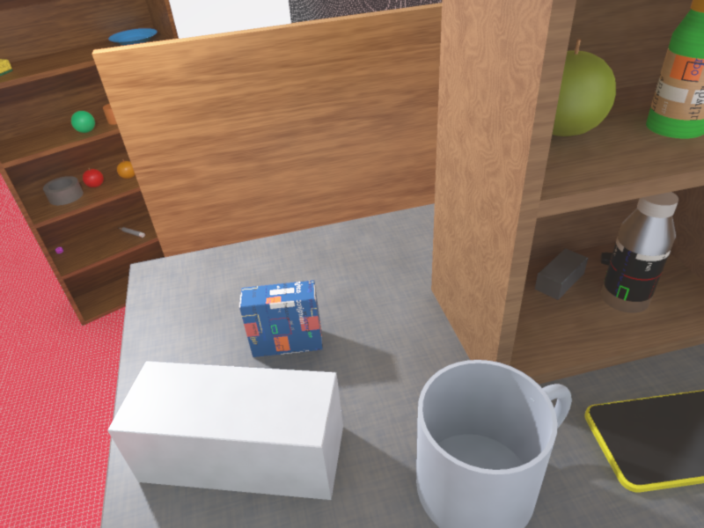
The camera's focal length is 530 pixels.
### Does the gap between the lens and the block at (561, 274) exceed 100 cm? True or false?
false

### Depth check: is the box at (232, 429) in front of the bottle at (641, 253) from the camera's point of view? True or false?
true

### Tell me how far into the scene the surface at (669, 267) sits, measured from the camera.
58.0 cm

